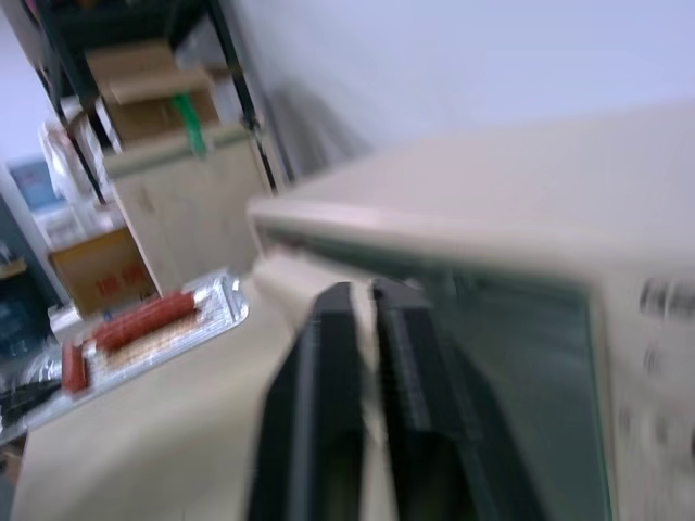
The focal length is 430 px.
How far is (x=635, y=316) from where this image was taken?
0.121m

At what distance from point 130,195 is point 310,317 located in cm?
94.0

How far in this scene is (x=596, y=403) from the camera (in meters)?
0.147

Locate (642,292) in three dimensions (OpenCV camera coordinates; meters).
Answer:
(0.082, 0.009, 0.116)

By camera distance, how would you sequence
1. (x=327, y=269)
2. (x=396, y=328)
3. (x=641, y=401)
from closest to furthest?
(x=396, y=328)
(x=641, y=401)
(x=327, y=269)

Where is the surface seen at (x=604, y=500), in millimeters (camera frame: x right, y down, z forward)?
(101, 93, 164)

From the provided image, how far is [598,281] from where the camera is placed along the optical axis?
4.96 inches

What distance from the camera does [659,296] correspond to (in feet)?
0.371

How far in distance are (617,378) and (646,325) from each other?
0.025 m

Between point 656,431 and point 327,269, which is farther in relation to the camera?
point 327,269

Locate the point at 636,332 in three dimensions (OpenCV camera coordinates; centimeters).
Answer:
(8.5, 2.1, 12.3)

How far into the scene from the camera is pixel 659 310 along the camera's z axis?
11.4 centimetres

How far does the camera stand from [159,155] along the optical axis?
0.908 metres

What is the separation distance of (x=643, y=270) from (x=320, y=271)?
0.510 ft

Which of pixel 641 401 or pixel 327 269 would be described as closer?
pixel 641 401

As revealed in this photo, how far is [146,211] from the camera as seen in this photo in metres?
0.915

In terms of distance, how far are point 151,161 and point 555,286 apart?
92.7 centimetres

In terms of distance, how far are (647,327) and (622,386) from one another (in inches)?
1.04

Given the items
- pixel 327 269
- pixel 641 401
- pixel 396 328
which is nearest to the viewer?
pixel 396 328

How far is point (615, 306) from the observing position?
0.125 meters

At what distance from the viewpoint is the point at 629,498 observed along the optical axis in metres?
0.153
